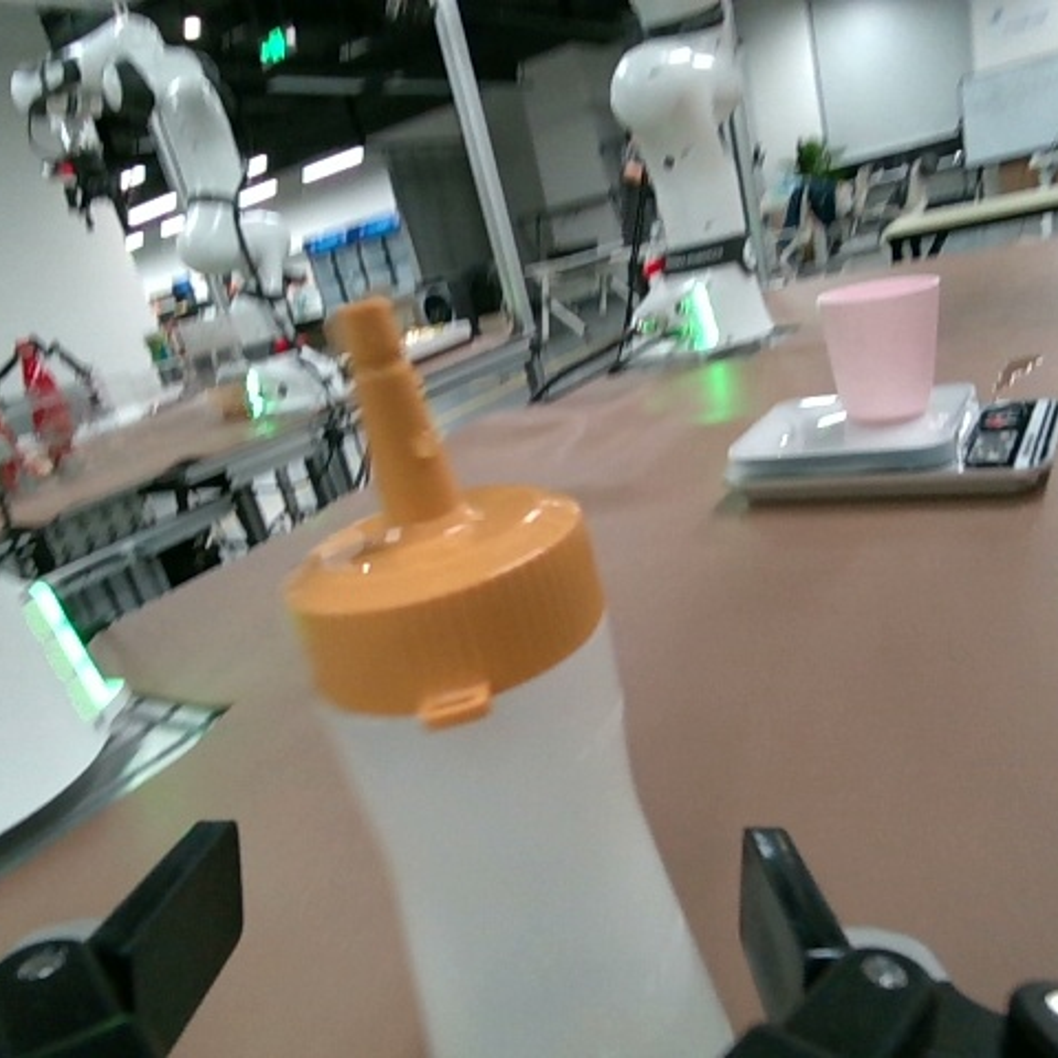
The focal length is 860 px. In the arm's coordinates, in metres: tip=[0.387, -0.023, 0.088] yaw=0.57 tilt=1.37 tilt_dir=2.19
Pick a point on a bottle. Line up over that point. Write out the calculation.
Bottle: at (505, 772)
Going straight down, the gripper lands at: (497, 843)
Offset right in the image ≈ 0.010 m
Offset up in the image ≈ -0.021 m (as if seen from straight overhead; perspective puts the point's pixel above the landing spot)
Image right, in the arm's axes = (cos(yaw), sin(yaw)) = (cos(0.57), sin(0.57)) = (0.842, 0.540)
Image up, in the arm's axes = (-sin(yaw), cos(yaw)) = (-0.540, 0.842)
Move = offset right × image right + offset up × image up = 0.010 × (0.842, 0.540) + (-0.021) × (-0.540, 0.842) = (0.020, -0.012) m
Goal = tip + move = (0.387, -0.023) + (0.020, -0.012) = (0.407, -0.035) m
Distance to move = √(0.020² + (-0.012)²) = 0.023 m
Lined up already (within 0.02 m)? 0.023 ≥ 0.02, so no
